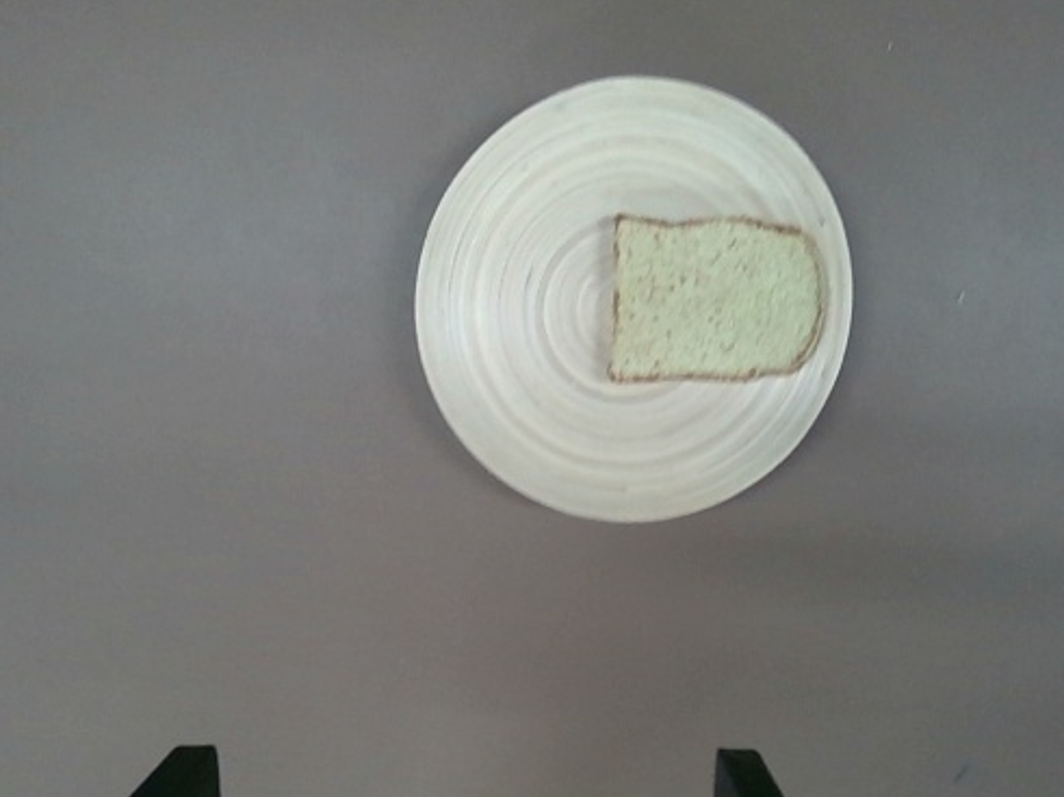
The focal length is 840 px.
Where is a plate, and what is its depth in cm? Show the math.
Location: (516, 271)
Edge pixels: (633, 79), (633, 520)
Size in pixels = 520 - 79 = 441 px
Real size ~ 30.8 cm
Depth = focal length * real size / size in pixels = 840 * 30.8 / 441 = 58.7 cm
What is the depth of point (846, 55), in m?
0.582
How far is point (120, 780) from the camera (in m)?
0.724
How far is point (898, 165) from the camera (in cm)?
59.3
